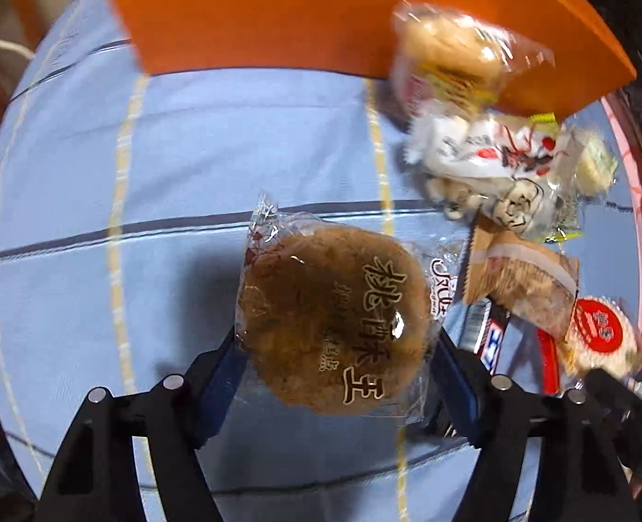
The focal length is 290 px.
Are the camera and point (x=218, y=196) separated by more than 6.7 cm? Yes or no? Yes.
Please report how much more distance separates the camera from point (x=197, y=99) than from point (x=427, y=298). ~5.6 cm.
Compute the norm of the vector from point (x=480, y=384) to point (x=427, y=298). ~3.7 cm.
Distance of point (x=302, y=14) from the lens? ~11.1 cm.
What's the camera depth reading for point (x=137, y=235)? ~14.5 cm.
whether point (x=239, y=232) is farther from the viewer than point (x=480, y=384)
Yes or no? Yes.
